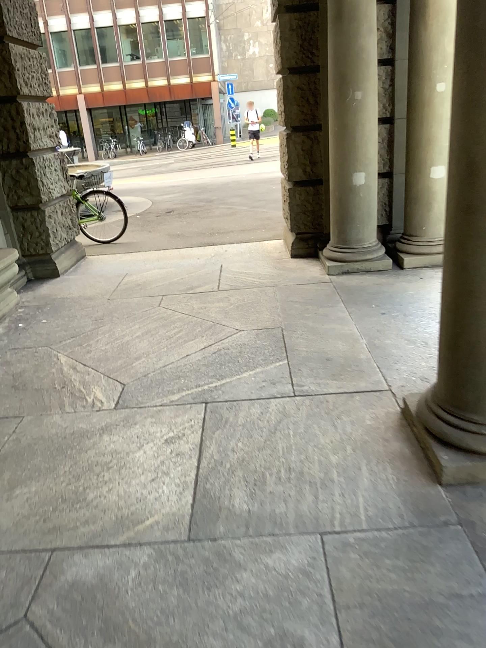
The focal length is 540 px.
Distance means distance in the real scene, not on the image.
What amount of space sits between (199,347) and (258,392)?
76cm

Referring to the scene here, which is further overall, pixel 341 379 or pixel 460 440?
pixel 341 379

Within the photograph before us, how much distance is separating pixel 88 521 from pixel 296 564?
836mm

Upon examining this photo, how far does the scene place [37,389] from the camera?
3.21 m

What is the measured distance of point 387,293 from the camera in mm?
4258

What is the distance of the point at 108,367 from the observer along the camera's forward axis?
3.43 m

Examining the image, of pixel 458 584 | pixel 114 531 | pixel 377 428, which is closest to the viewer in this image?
pixel 458 584

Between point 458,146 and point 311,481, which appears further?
point 311,481

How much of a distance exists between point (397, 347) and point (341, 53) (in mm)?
2635

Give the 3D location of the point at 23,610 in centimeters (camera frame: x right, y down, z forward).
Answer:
(-71, 95, 174)

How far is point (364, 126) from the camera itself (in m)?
4.63

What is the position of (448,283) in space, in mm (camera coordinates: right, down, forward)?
(801, -130, 2094)

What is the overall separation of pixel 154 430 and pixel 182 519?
68 centimetres

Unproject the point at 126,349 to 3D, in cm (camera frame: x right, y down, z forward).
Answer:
(-79, 22, 367)

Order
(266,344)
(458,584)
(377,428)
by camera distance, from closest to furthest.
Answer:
(458,584) < (377,428) < (266,344)

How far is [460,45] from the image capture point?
5.99ft

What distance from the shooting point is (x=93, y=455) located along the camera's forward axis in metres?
2.52

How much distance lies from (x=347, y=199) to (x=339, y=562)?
143 inches

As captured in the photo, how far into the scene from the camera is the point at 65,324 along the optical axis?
425 centimetres

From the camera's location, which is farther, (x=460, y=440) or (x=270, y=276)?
(x=270, y=276)

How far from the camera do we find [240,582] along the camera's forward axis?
177 cm

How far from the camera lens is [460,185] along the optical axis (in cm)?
193

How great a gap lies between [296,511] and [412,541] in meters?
0.43
